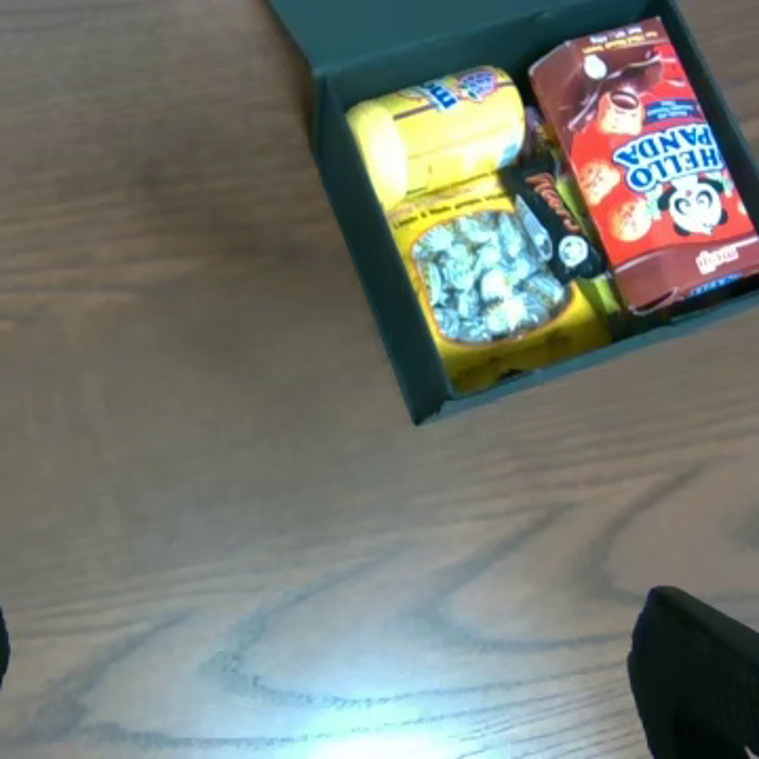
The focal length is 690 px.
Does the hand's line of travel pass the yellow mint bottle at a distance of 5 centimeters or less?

nope

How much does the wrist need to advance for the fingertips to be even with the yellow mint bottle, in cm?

approx. 30.4 centimeters

